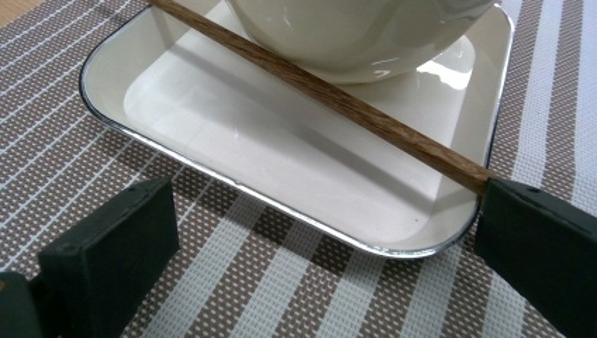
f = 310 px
Q1. What distance separates the mat at <282, 280> from the camera? No need to be exact.
A1. 99 mm.

Q2. Tell me the distance from the camera to the surface at <45, 158>. No need to be exact.
A2. 116 mm.

Q3. What's the depth of the tray at <176, 111> in this frame? No need to be exact.
A3. 127 mm.

